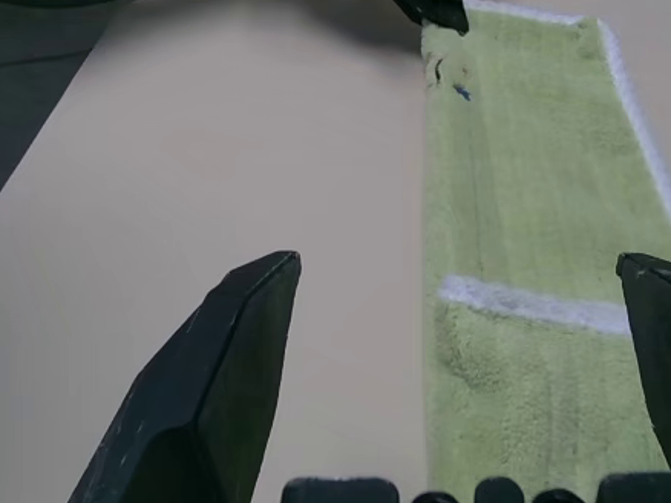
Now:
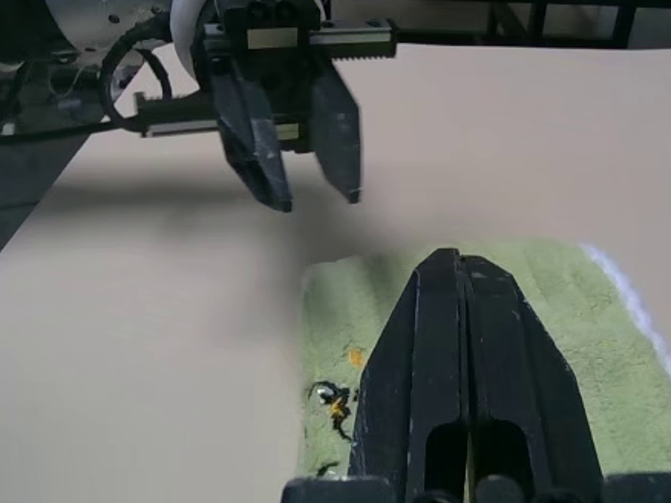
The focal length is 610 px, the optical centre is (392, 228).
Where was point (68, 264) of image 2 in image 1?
[147, 81]
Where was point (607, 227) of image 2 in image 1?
[666, 83]
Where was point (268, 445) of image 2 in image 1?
[349, 243]
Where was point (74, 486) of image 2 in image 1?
[180, 263]
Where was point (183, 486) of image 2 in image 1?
hidden
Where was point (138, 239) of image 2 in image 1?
[211, 63]
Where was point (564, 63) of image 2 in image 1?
out of view
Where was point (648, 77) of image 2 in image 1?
out of view
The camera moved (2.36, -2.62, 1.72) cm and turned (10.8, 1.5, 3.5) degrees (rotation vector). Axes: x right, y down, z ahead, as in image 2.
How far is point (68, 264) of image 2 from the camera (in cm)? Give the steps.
Match in image 1: (147, 81)
Lens distortion: small
With the camera's turn undone = (147, 81) rotated by (-10.8, -1.5, -3.5) degrees = (130, 213)
Shift in x = 130 - 68 = 62 px
Pixels from centre = 130 - 392 = -262 px
Depth = (focal length * move right - pixels from centre * move ahead) / shift = (610 * 2.36 - (-262) * 1.72) / 62 = (1439.6 - (-450.64)) / 62 = 1890.24 / 62 = 30.5 cm
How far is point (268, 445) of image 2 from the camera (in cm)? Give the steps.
Match in image 1: (349, 243)
Lens distortion: small
With the camera's turn undone = (349, 243) rotated by (-10.8, -1.5, -3.5) degrees = (336, 363)
Shift in y = 363 - 445 = -82 px
Pixels from centre = 363 - 228 = 135 px
Depth = (focal length * move down - pixels from centre * move ahead) / shift = (610 * (-2.62) - 135 * 1.72) / (-82) = (-1598.2 - 232.2) / (-82) = -1830.4 / (-82) = 22.3 cm
